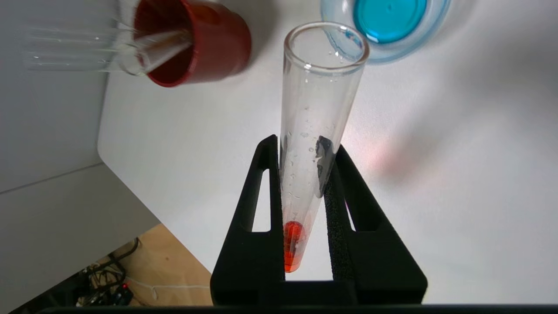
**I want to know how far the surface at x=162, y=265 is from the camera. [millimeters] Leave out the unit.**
2086

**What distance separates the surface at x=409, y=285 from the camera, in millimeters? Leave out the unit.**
65

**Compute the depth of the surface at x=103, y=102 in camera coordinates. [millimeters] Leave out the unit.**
468

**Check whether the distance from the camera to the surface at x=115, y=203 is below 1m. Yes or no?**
Yes.

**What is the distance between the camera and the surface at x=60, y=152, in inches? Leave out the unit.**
18.1

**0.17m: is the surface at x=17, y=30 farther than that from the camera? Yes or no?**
Yes.

